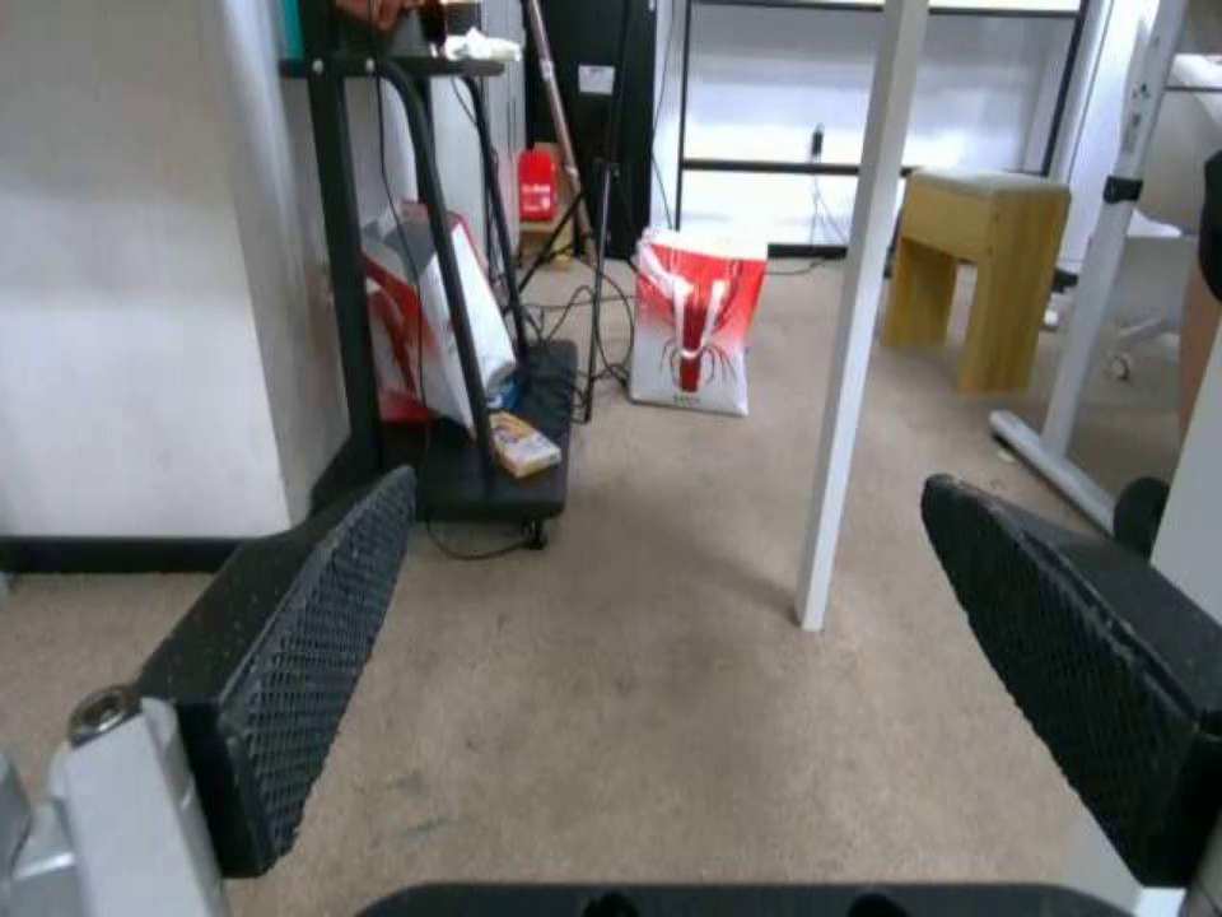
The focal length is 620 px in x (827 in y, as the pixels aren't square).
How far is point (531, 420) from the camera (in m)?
1.222
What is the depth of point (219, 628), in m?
0.070
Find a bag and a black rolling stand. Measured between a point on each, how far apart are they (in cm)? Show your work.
Bag: at (698, 284), depth ≈ 140.7 cm
Black rolling stand: at (465, 485), depth ≈ 104.2 cm
Difference across the image ≈ 55.4 cm
Depth difference = 140.7 - 104.2 = 36.5 cm
Distance = √(difference across the image² + depth difference²) = √(55.4² + 36.5²) = 66.3 cm
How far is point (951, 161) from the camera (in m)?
2.796
